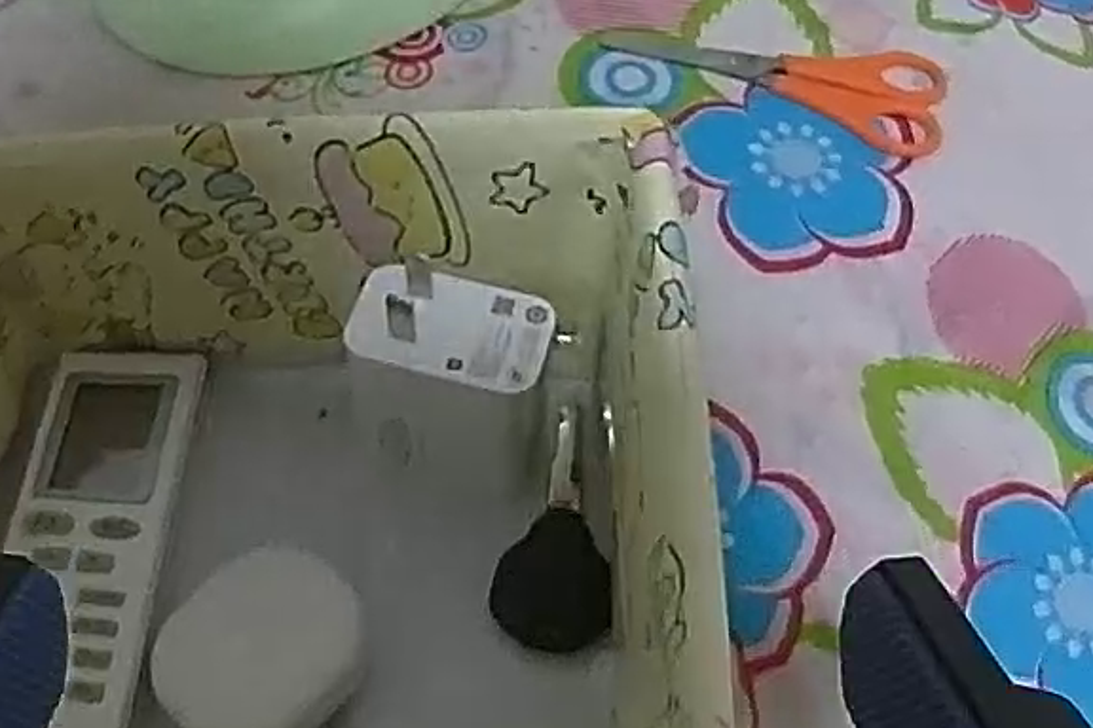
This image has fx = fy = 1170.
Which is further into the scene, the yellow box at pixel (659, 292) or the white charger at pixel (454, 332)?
The white charger sits farther back.

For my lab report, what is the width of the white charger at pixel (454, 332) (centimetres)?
About 4.4 centimetres across.

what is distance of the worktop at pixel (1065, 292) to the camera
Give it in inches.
I'd say 13.2 inches.

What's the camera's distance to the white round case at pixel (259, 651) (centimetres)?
That's 26.1 centimetres.

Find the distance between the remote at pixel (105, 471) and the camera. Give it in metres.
It's about 0.297 metres away.

